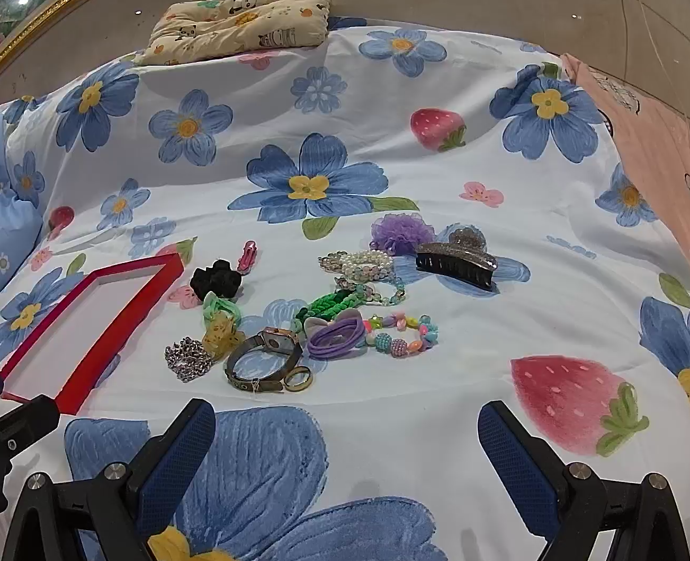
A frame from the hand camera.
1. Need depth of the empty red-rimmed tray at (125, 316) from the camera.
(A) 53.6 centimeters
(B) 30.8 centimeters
B
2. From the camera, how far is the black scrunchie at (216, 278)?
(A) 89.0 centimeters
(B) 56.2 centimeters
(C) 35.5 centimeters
C
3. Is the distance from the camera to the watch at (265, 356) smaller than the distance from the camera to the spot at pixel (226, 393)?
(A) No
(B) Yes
A
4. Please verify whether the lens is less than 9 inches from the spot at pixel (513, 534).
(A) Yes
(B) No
A
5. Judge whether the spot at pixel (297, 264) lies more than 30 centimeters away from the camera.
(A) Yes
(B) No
A
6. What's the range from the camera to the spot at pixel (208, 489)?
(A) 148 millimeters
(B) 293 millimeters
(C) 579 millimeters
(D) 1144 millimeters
A
